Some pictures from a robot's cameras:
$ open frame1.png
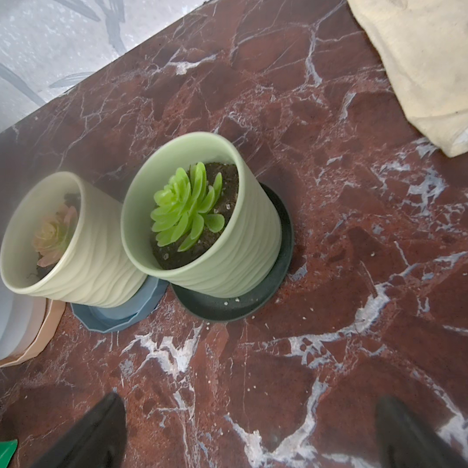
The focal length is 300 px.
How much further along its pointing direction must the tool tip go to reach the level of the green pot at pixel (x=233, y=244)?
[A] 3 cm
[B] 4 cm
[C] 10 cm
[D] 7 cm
C

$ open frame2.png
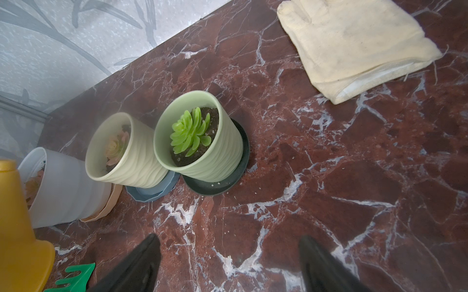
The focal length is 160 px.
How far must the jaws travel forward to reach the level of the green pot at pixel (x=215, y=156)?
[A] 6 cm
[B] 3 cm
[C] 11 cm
C

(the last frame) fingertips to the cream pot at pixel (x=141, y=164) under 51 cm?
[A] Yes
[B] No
A

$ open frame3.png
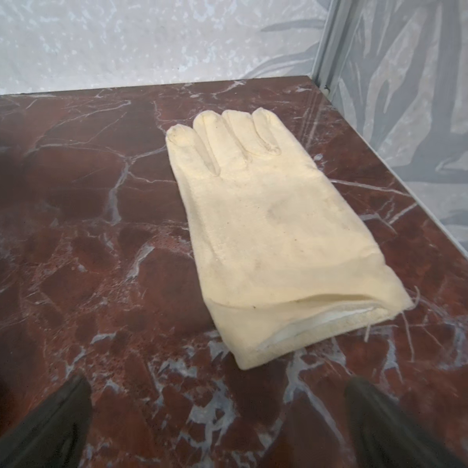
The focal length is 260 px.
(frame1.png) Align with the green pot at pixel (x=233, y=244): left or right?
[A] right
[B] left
B

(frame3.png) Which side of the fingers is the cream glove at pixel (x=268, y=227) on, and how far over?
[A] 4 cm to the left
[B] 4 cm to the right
B

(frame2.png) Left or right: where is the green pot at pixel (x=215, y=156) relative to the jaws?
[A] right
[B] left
B

